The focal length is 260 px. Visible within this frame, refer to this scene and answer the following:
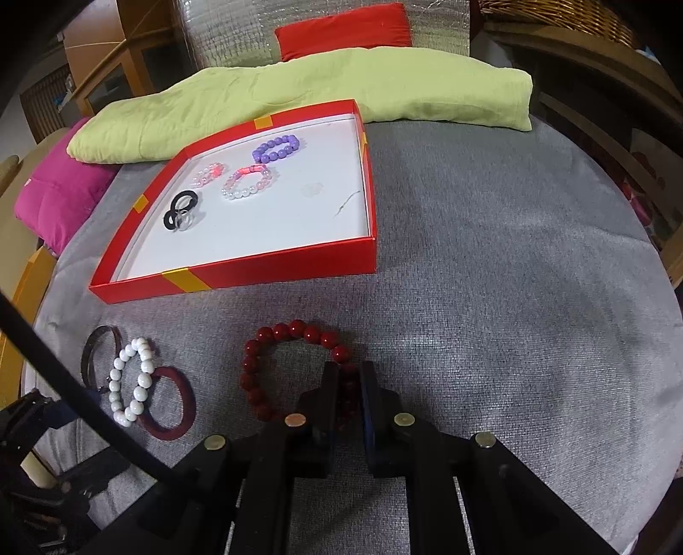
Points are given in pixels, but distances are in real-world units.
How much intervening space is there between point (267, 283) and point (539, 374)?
0.172 meters

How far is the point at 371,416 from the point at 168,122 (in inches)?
19.21

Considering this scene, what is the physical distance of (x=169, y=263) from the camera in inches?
7.36

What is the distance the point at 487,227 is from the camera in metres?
0.172

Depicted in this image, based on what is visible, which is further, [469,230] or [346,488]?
[469,230]

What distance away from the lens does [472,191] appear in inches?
7.72

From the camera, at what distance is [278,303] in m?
0.154

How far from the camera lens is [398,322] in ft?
0.453

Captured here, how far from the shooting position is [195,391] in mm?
129

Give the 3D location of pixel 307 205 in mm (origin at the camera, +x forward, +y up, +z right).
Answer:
(195, 75, -30)

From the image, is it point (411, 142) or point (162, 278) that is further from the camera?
point (411, 142)

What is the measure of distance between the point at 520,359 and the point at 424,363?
0.186 ft

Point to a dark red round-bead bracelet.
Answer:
(295, 367)

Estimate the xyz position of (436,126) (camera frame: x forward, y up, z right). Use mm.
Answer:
(276, 230, 119)

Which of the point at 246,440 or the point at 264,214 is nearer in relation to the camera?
the point at 246,440

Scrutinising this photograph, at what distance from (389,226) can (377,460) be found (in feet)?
0.493

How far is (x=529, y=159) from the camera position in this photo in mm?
228

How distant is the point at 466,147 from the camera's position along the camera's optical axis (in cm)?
24.2
